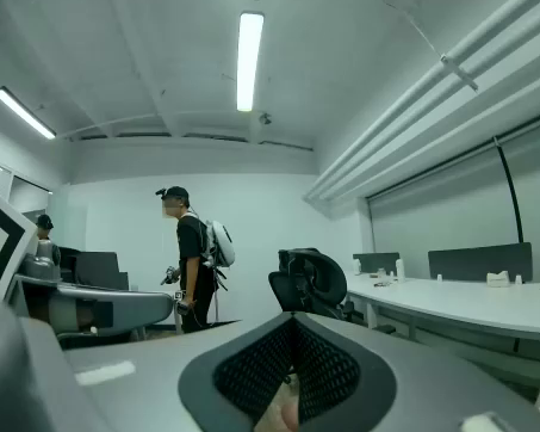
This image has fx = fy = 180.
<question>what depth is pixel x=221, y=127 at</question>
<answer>3.072 m</answer>
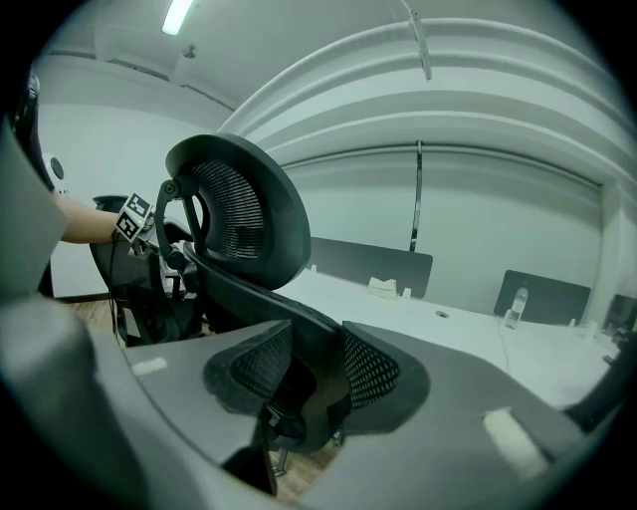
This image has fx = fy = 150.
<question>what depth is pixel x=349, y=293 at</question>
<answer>0.752 m</answer>
